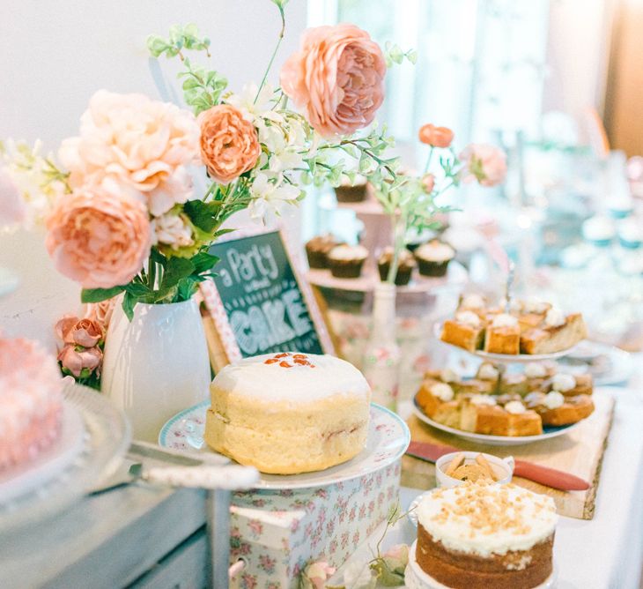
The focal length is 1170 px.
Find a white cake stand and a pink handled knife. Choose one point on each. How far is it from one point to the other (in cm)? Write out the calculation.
White cake stand: at (361, 465), depth ≈ 135.4 cm
Pink handled knife: at (519, 468), depth ≈ 161.9 cm
Gap across the image ≈ 23.1 cm
Depth gap = 161.9 − 135.4 = 26.5 cm
Total distance = √(gap across the image² + depth gap²) = √(23.1² + 26.5²) = 35.2 cm
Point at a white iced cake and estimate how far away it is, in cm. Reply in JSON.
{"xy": [289, 412], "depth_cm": 128.8}
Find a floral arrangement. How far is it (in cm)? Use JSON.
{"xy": [431, 185], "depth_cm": 183.5}
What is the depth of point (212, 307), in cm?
166.0
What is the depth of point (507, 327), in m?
1.783
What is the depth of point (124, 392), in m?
1.402
